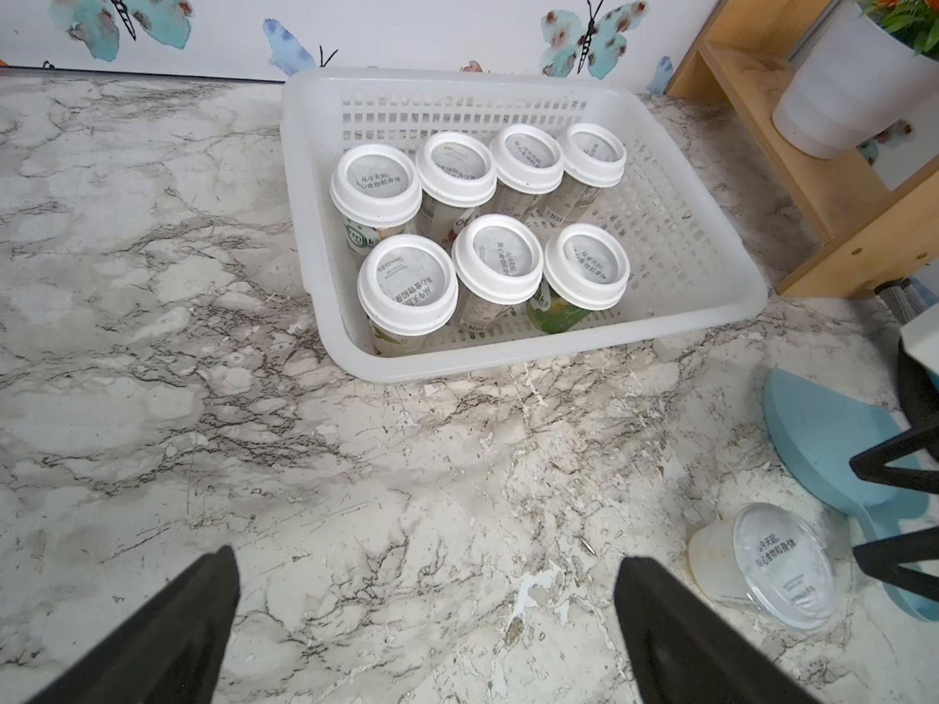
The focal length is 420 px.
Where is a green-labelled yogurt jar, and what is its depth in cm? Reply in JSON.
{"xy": [587, 265], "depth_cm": 32.5}
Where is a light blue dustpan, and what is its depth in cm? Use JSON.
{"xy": [823, 428], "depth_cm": 39.5}
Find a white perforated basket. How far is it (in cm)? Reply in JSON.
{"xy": [699, 286], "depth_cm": 34.4}
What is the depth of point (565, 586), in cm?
29.7
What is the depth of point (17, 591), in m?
0.24
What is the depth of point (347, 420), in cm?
32.0
